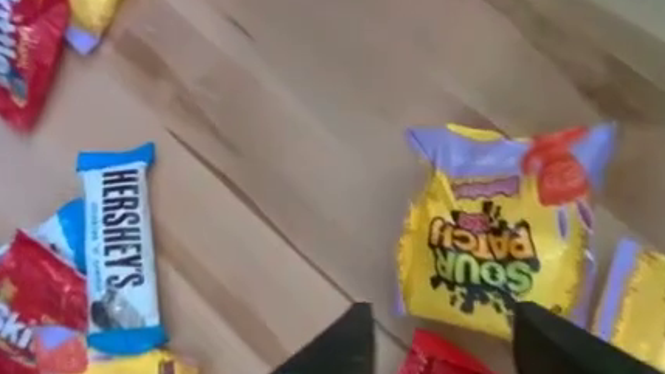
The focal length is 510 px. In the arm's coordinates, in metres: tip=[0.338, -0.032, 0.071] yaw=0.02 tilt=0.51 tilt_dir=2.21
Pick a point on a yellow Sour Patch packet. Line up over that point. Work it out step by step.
Yellow Sour Patch packet: at (493, 244)
Spot straight below the gripper: (498, 309)
Offset right in the image ~ -0.002 m
Offset up in the image ~ 0.022 m
Image right, in the arm's axes = (cos(yaw), sin(yaw)) = (cos(0.02), sin(0.02)) = (1.000, 0.020)
Image up, in the arm's axes = (-sin(yaw), cos(yaw)) = (-0.020, 1.000)
Move = offset right * image right + offset up * image up = -0.002 * (1.000, 0.020) + 0.022 * (-0.020, 1.000) = (-0.002, 0.022) m
Target = tip + move = (0.338, -0.032) + (-0.002, 0.022) = (0.336, -0.010) m
Distance to move = sqrt((-0.002)**2 + 0.022**2) = 0.022 m
Lined up before the move (within 0.02 m)? 0.022 >= 0.02, so no
